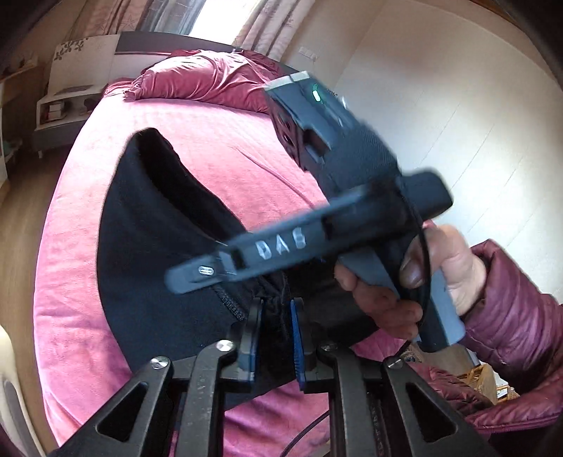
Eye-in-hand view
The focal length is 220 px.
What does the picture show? A bedroom seen through a wide-angle lens, with a hand in a shiny sleeve holding a dark device over a pink-covered bed with a black fabric item on it.
the depth at the crumpled maroon duvet at 197,81? roughly 70 centimeters
Is the spot at pixel 415,117 less than 65 centimeters away from where the picture was taken? (yes/no) no
Need depth of the spot at pixel 261,142 from the camera. roughly 64 centimeters
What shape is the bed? The bed is roughly rectangular.
Looking from the camera, how much further away is the spot at pixel 159,87 than the spot at pixel 260,398? roughly 45 centimeters
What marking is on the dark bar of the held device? Pale capital letters that look like "BAB"
